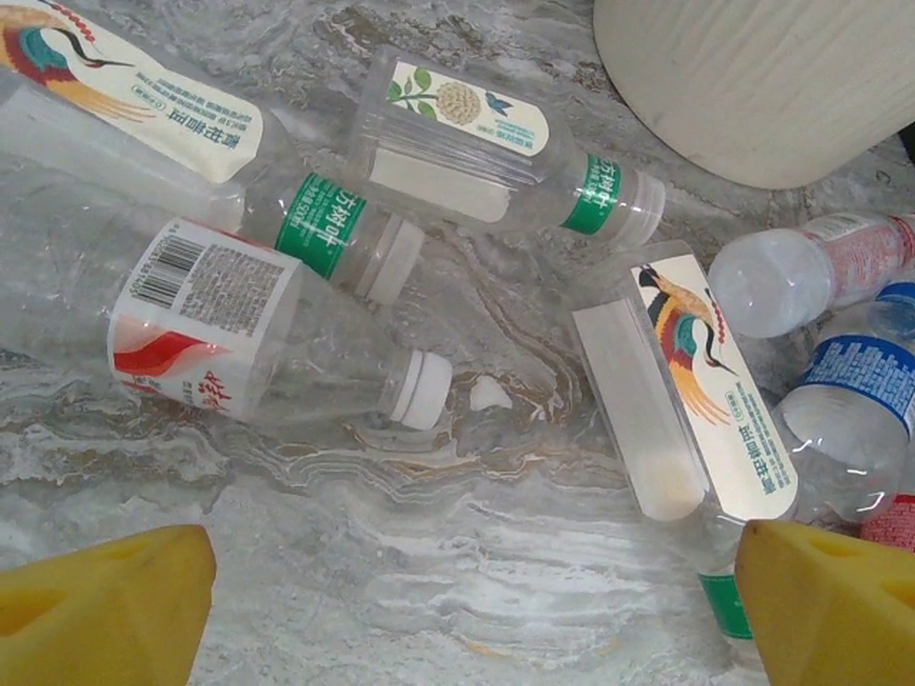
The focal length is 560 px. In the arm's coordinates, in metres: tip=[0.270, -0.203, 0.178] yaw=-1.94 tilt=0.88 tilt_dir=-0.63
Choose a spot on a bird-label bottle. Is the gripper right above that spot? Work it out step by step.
Bird-label bottle: pixel (446, 143)
Spot straight below the gripper: (358, 566)
Offset right in the picture ≈ 0.019 m
Offset up in the picture ≈ 0.177 m
Picture right, in the arm's axes = (cos(yaw), sin(yaw)) = (cos(-1.94), sin(-1.94)) = (-0.361, -0.933)
Picture up, in the arm's axes = (-sin(yaw), cos(yaw)) = (0.933, -0.361)
Move = offset right × picture right + offset up × picture up = 0.019 × (-0.361, -0.933) + 0.177 × (0.933, -0.361) = (0.158, -0.082) m
New position = tip + move = (0.270, -0.203) + (0.158, -0.082) = (0.428, -0.285) m
Distance to move = √(0.158² + (-0.082)²) = 0.178 m
Lined up (within 0.02 m)? 0.178 ≥ 0.02, so no
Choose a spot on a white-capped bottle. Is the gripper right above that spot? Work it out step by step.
White-capped bottle: pixel (777, 279)
Spot straight below the gripper: (358, 566)
Offset right in the picture ≈ 0.188 m
Offset up in the picture ≈ 0.132 m
Picture right, in the arm's axes = (cos(yaw), sin(yaw)) = (cos(-1.94), sin(-1.94)) = (-0.361, -0.933)
Picture up, in the arm's axes = (-sin(yaw), cos(yaw)) = (0.933, -0.361)
Move = offset right × picture right + offset up × picture up = 0.188 × (-0.361, -0.933) + 0.132 × (0.933, -0.361) = (0.055, -0.223) m
New position = tip + move = (0.270, -0.203) + (0.055, -0.223) = (0.325, -0.426) m
Distance to move = √(0.055² + (-0.223)²) = 0.230 m
Lined up (within 0.02 m)? 0.230 ≥ 0.02, so no
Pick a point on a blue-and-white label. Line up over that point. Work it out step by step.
Blue-and-white label: pixel (868, 365)
Spot straight below the gripper: (358, 566)
Offset right in the picture ≈ 0.242 m
Offset up in the picture ≈ 0.093 m
Picture right, in the arm's axes = (cos(yaw), sin(yaw)) = (cos(-1.94), sin(-1.94)) = (-0.361, -0.933)
Picture up, in the arm's axes = (-sin(yaw), cos(yaw)) = (0.933, -0.361)
Move = offset right × picture right + offset up × picture up = 0.242 × (-0.361, -0.933) + 0.093 × (0.933, -0.361) = (-0.001, -0.259) m
New position = tip + move = (0.270, -0.203) + (-0.001, -0.259) = (0.269, -0.462) m
Distance to move = √((-0.001)² + (-0.259)²) = 0.259 m
Already lined up (within 0.02 m)? 0.259 ≥ 0.02, so no
